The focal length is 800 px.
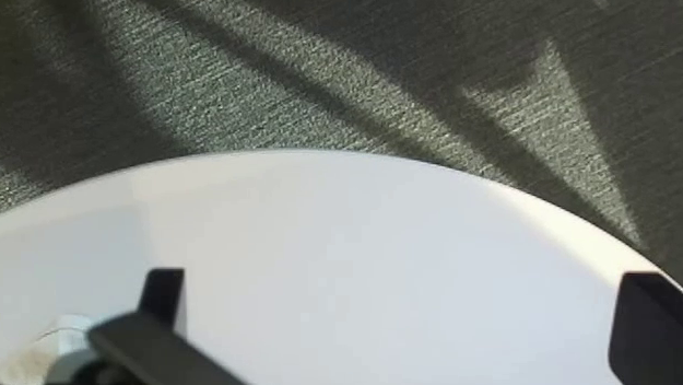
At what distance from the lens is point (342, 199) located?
44.4 cm

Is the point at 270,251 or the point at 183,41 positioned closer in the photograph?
the point at 270,251

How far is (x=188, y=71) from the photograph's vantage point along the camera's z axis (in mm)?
1130

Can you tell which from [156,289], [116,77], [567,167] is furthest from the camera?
[567,167]

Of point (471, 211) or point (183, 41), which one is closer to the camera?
point (471, 211)

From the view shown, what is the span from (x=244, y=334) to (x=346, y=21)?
794 millimetres

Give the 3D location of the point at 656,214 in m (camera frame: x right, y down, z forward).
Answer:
(0.484, 0.035, 1.311)

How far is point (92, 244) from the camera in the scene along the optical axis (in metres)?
0.419

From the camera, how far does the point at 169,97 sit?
1.131m

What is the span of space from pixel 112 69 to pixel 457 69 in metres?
0.503

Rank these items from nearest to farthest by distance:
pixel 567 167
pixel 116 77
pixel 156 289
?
pixel 156 289
pixel 116 77
pixel 567 167

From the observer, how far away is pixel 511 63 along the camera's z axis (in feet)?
4.005

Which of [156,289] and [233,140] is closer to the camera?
[156,289]

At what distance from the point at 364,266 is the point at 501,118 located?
0.828 meters

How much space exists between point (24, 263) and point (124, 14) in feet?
2.487

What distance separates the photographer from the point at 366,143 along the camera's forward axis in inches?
47.14

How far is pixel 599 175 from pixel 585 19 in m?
0.238

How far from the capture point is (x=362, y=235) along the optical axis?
1.468 feet

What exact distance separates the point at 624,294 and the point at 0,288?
0.342 m

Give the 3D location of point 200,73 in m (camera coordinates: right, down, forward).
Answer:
(-0.203, -0.170, 1.134)

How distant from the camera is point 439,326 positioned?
18.18 inches

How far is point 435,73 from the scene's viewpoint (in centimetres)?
120.1

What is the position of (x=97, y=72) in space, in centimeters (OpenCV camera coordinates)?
(-34.6, -17.0, 110.5)
